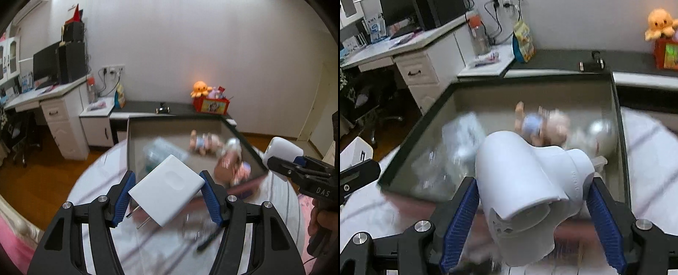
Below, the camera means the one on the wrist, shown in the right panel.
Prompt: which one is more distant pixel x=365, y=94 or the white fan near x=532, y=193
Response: pixel x=365, y=94

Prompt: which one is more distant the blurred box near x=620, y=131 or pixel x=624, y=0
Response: pixel x=624, y=0

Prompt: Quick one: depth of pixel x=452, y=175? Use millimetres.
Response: 272

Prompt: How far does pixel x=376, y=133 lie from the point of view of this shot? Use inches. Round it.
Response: 75

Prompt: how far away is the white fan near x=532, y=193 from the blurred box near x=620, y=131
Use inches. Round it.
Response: 7

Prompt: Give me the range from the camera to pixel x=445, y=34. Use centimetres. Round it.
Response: 116

